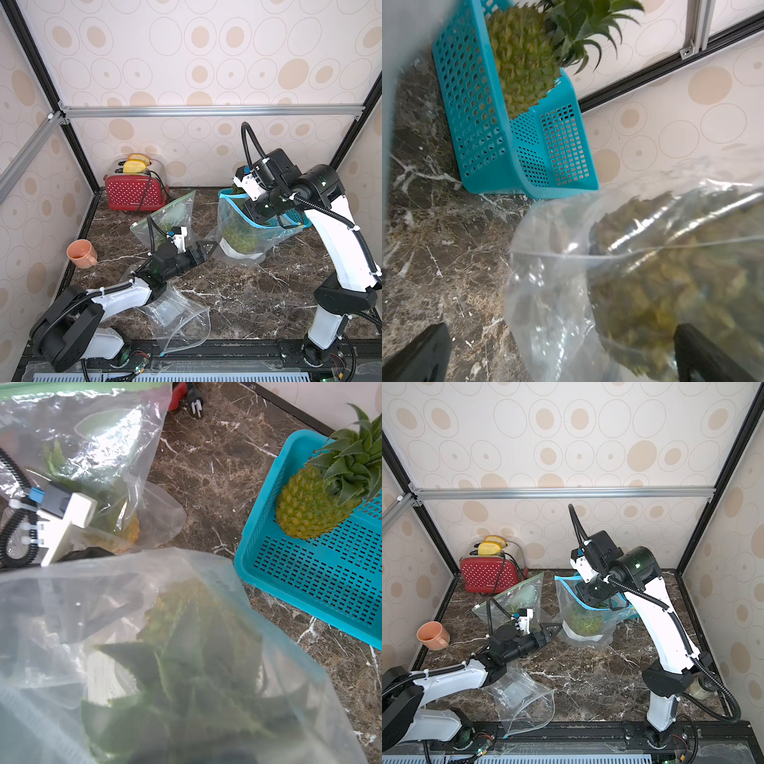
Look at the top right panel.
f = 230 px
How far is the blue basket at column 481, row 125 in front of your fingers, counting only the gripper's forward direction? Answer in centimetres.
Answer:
19.8 cm
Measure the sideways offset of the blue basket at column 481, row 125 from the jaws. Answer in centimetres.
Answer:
left 8.3 cm
